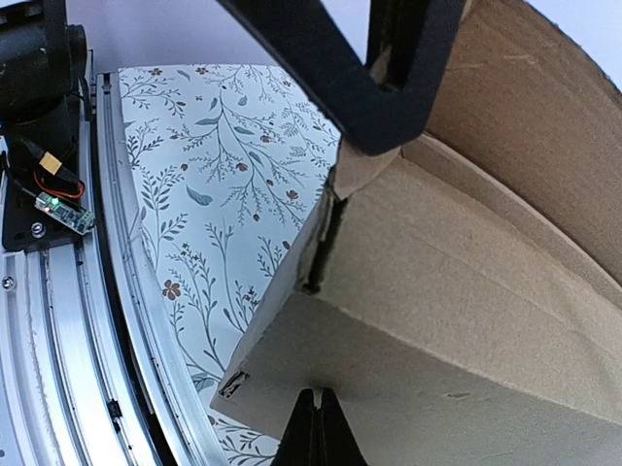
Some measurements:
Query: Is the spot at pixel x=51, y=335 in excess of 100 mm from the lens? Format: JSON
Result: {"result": true}
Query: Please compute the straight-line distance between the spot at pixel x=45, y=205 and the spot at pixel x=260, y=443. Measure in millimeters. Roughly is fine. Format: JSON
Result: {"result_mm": 227}
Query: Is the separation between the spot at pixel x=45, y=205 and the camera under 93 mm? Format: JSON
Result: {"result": false}
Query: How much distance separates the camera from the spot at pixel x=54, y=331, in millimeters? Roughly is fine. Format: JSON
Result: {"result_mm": 170}
